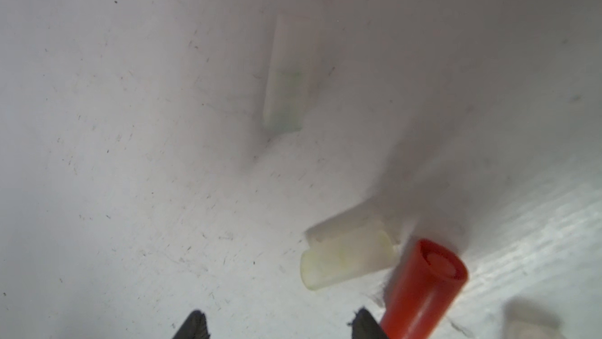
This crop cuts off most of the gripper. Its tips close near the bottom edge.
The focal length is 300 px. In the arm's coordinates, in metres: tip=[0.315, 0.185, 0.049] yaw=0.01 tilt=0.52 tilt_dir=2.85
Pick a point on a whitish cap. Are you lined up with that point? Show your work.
Whitish cap: at (347, 260)
Going straight down, the gripper lands at: (326, 253)
Gap right in the picture ≈ 0.009 m
Gap up in the picture ≈ 0.000 m
Picture right, in the arm's axes = (cos(yaw), sin(yaw)) = (cos(0.01), sin(0.01)) = (1.000, 0.010)
Picture up, in the arm's axes = (-sin(yaw), cos(yaw)) = (-0.010, 1.000)
Move = gap right * picture right + gap up * picture up = 0.009 * (1.000, 0.010) + 0.000 * (-0.010, 1.000) = (0.009, 0.000) m
New position = tip + move = (0.315, 0.185) + (0.009, 0.000) = (0.324, 0.185) m
Length of the move = sqrt(0.009^2 + 0.000^2) = 0.009 m
Lined up (within 0.02 m)? 0.009 < 0.02, so yes
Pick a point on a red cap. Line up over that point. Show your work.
Red cap: at (423, 292)
Going straight down, the gripper lands at: (326, 253)
Gap right in the picture ≈ 0.038 m
Gap up in the picture ≈ 0.007 m, ignoring height (the point only appears below the landing spot because of the viewpoint)
Picture right, in the arm's axes = (cos(yaw), sin(yaw)) = (cos(0.01), sin(0.01)) = (1.000, 0.010)
Picture up, in the arm's axes = (-sin(yaw), cos(yaw)) = (-0.010, 1.000)
Move = gap right * picture right + gap up * picture up = 0.038 * (1.000, 0.010) + 0.007 * (-0.010, 1.000) = (0.038, 0.007) m
New position = tip + move = (0.315, 0.185) + (0.038, 0.007) = (0.353, 0.192) m
Length of the move = sqrt(0.038^2 + 0.007^2) = 0.039 m
Lined up to begin with (within 0.02 m)? 0.039 >= 0.02, so no
